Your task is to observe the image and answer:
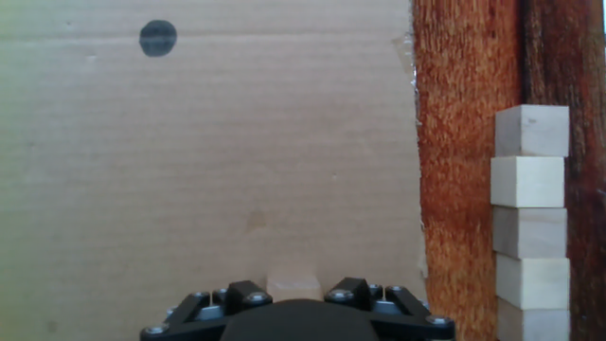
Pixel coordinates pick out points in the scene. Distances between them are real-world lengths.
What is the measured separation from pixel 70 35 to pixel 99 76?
2.9 centimetres

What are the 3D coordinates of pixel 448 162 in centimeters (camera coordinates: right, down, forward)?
(9.2, -0.3, 27.7)

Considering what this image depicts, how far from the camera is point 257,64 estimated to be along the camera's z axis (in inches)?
10.17

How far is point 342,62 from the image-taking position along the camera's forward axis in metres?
0.26

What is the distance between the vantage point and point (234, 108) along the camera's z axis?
0.843 ft

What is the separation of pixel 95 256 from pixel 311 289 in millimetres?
128

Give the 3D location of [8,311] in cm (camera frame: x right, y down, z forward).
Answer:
(-17.2, 8.4, 24.7)

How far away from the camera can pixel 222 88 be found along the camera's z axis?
25.6 centimetres

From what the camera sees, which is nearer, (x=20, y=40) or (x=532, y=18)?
(x=20, y=40)

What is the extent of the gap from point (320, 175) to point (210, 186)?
0.07 meters

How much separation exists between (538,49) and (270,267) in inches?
8.79

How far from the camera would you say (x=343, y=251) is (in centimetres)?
26.4

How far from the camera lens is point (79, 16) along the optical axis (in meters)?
0.25

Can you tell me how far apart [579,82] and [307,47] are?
183 millimetres

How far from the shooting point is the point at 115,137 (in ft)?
0.82

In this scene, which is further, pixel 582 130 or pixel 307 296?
pixel 582 130

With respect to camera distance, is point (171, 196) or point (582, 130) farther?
point (582, 130)

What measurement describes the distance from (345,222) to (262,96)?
0.09m

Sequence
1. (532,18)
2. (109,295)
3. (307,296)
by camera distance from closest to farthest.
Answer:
(307,296) → (109,295) → (532,18)

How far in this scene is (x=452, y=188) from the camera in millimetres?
277

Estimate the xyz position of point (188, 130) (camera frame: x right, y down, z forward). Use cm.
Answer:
(-6.9, -2.2, 25.5)

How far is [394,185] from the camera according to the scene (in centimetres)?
26.8

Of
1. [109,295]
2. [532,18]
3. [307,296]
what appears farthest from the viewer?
[532,18]
